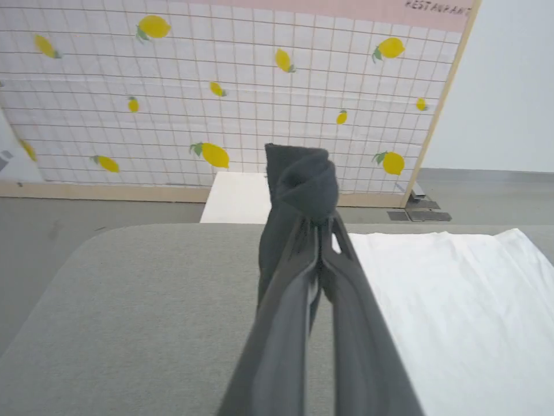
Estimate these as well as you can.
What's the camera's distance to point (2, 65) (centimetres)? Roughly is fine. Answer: 77 centimetres
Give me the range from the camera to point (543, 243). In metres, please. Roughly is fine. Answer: 0.46 metres
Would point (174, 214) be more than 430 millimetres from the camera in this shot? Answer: yes
